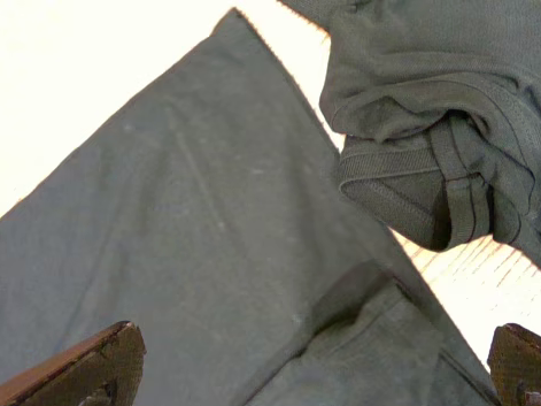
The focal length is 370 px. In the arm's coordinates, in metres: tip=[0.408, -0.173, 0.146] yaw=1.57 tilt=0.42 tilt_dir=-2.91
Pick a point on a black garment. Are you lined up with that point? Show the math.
Black garment: at (187, 231)
Going straight down, the gripper lands at: (340, 253)
Offset right in the image ≈ -0.105 m
Offset up in the image ≈ 0.013 m
Image right, in the arm's axes = (cos(yaw), sin(yaw)) = (cos(1.57), sin(1.57)) = (0.001, 1.000)
Image up, in the arm's axes = (-sin(yaw), cos(yaw)) = (-1.000, 0.001)
Move = offset right · image right + offset up · image up = -0.105 · (0.001, 1.000) + 0.013 · (-1.000, 0.001) = (-0.013, -0.105) m
Target = tip + move = (0.408, -0.173) + (-0.013, -0.105) = (0.395, -0.278) m
Distance to move = √((-0.013)² + (-0.105)²) = 0.106 m
Lined up (within 0.02 m)? 0.106 ≥ 0.02, so no
